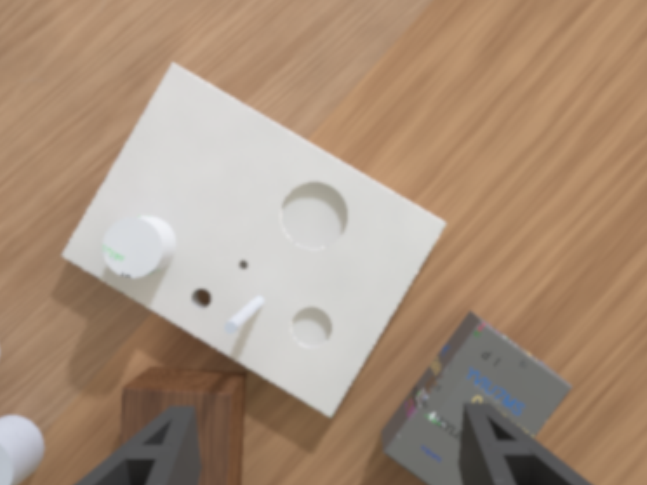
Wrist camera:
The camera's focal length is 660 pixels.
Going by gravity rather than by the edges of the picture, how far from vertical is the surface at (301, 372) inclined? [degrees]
90 degrees.
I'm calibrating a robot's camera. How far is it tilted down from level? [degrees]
86 degrees.
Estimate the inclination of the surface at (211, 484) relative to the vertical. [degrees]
90 degrees.
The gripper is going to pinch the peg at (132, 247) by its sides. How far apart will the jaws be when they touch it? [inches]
1 inch.
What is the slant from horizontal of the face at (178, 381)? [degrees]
90 degrees.
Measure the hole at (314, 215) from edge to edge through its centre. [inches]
1 inch.
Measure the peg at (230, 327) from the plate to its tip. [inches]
2 inches.
